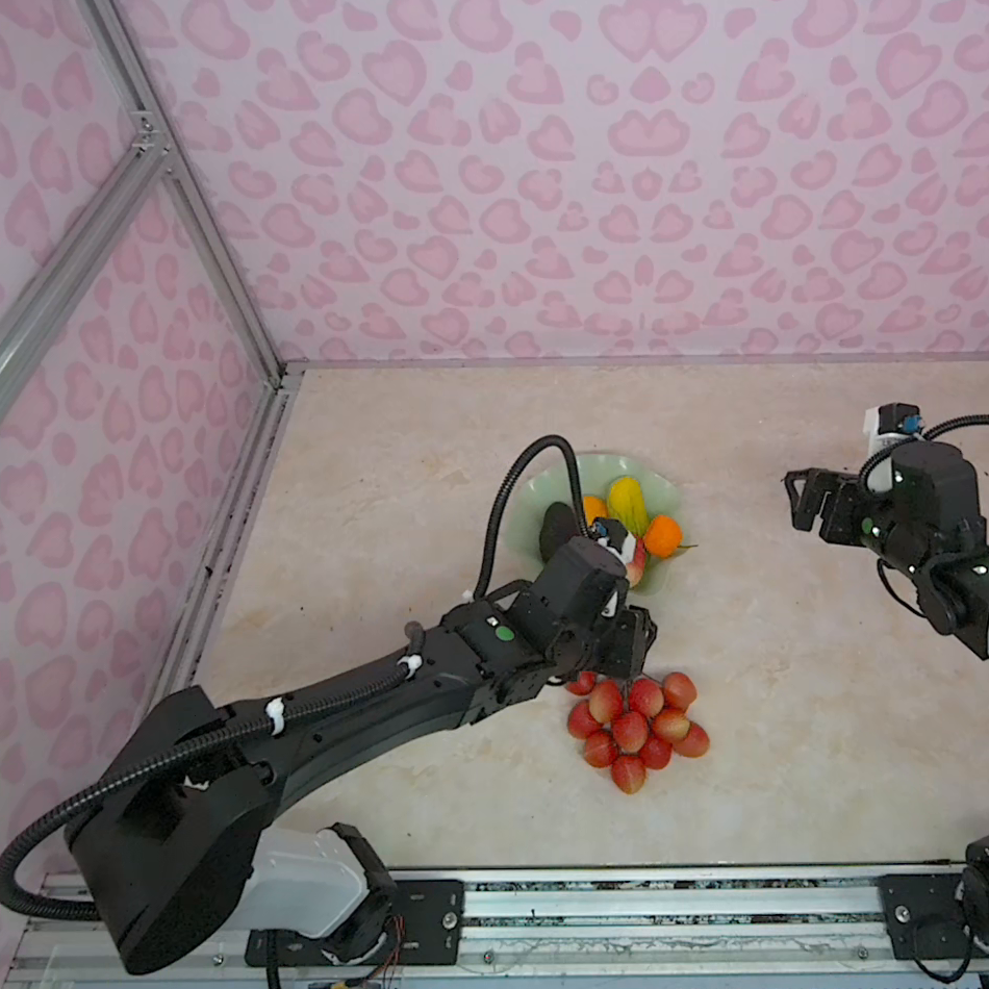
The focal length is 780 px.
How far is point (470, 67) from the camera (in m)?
0.926
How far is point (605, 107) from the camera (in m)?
0.960
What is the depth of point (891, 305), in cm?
119.8
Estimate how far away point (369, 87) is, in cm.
93.8
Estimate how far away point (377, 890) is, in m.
0.642
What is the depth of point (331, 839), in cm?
63.6
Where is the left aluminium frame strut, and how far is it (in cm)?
(142, 157), 90.9 cm
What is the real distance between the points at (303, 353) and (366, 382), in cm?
13.5
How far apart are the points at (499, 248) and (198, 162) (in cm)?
39.7
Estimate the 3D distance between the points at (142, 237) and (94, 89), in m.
0.167
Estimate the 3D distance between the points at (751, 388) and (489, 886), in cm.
75.5
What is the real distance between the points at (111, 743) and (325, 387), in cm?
54.7
